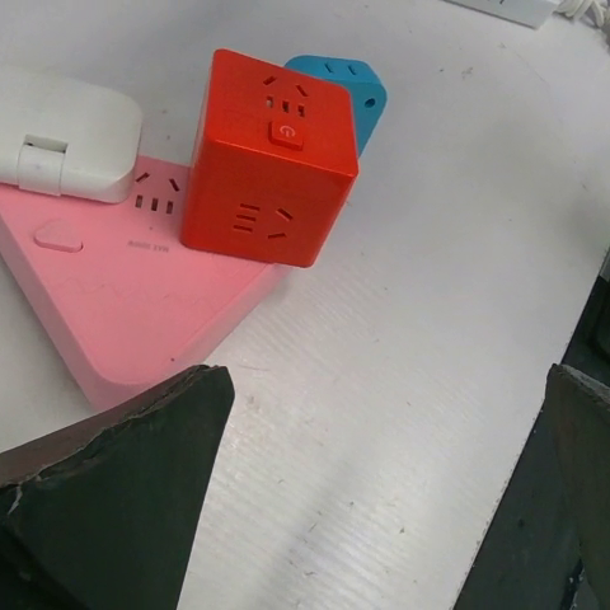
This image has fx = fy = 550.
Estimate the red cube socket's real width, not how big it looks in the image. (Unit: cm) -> approx. 5.7 centimetres
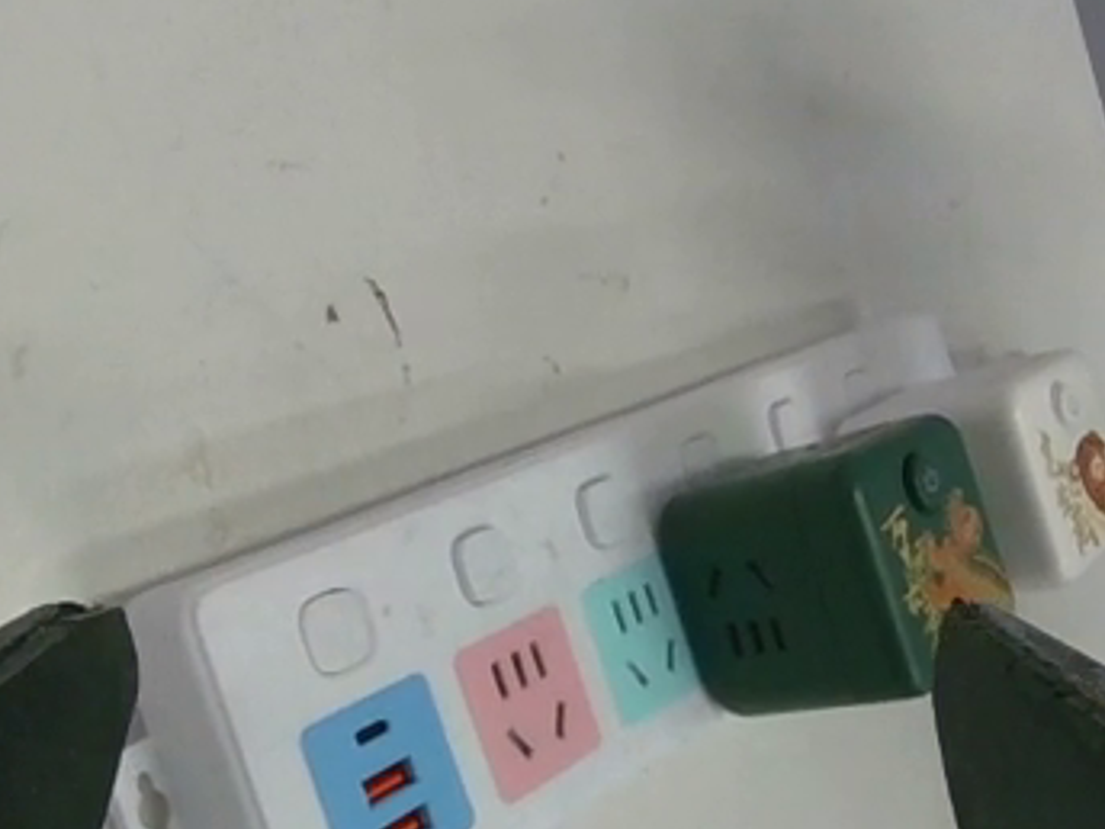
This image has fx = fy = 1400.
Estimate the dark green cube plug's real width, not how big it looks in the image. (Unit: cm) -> approx. 7.6 centimetres
